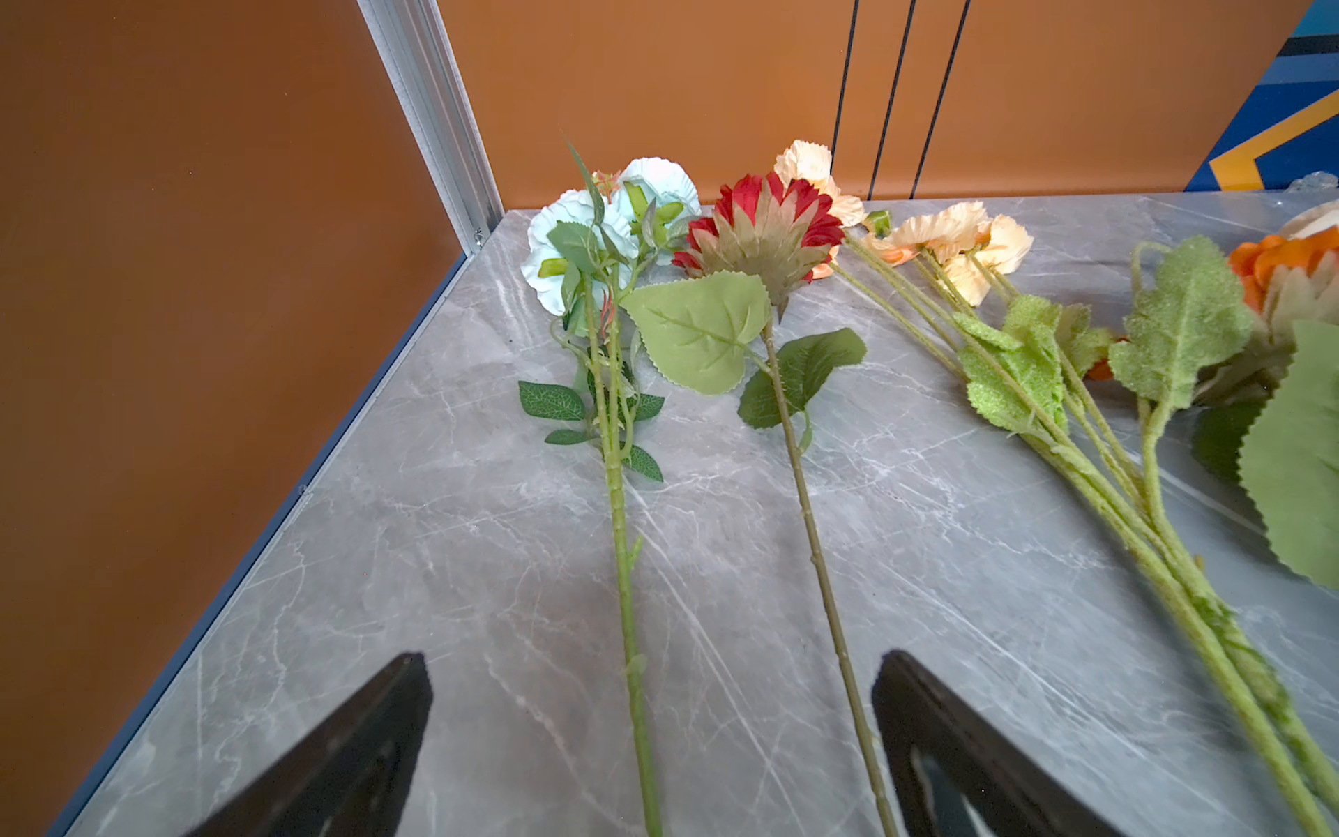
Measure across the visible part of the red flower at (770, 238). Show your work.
True span ~ 7.0 cm
Endpoints: (712, 211), (821, 263)
Apparent span = sqrt((821 - 712)**2 + (263 - 211)**2) = 121 px
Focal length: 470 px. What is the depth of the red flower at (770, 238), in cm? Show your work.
Depth = focal length * true span / apparent span = 470 * 7.0 / 121 = 27.2 cm
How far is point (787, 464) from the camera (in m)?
0.24
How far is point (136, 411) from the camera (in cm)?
22.0
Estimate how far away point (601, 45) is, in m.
0.37
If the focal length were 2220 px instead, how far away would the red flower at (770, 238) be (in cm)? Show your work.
Depth = focal length * true span / apparent span = 2220 * 7.0 / 121 = 128.4 cm
